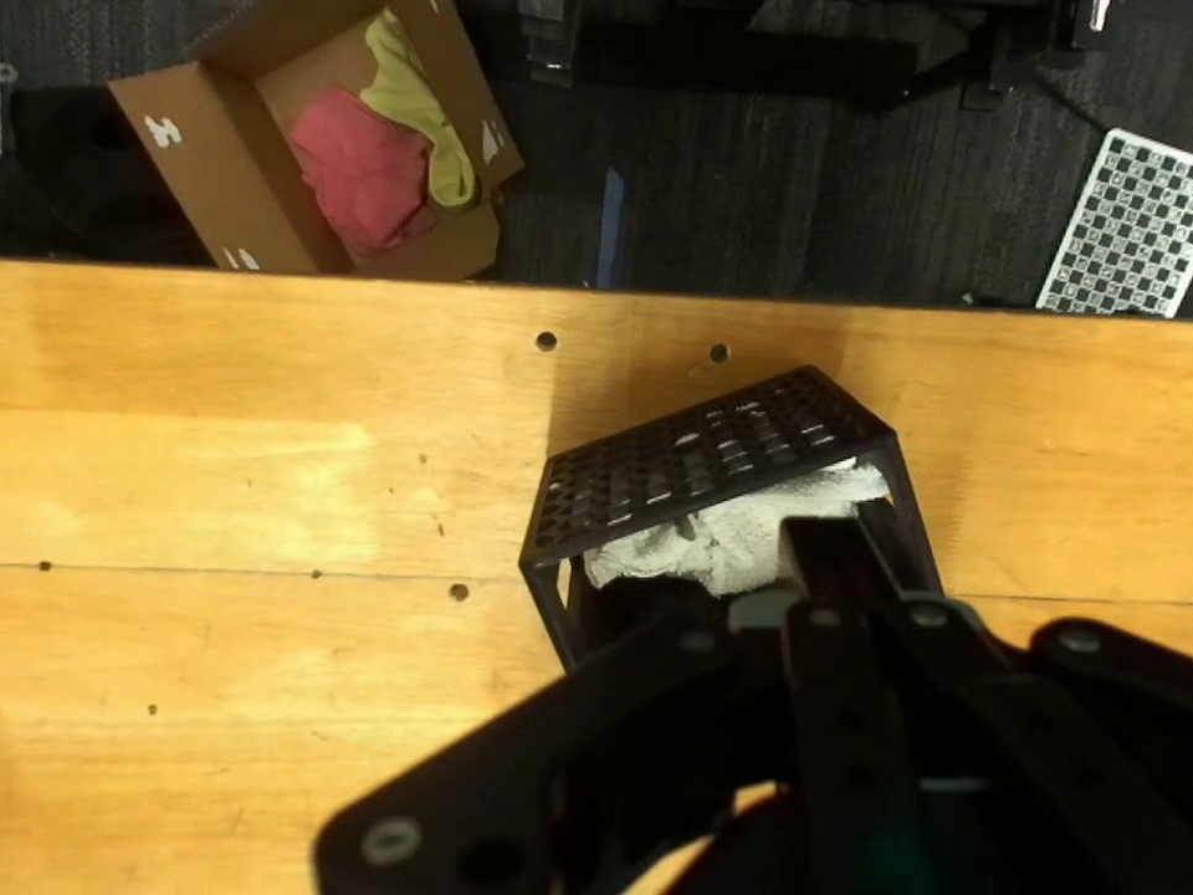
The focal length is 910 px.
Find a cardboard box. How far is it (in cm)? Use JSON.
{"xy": [215, 107], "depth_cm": 103.0}
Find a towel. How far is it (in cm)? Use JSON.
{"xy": [398, 97], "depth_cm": 113.9}
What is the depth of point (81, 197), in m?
1.079
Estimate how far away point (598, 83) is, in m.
1.192
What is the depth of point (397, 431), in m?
0.427
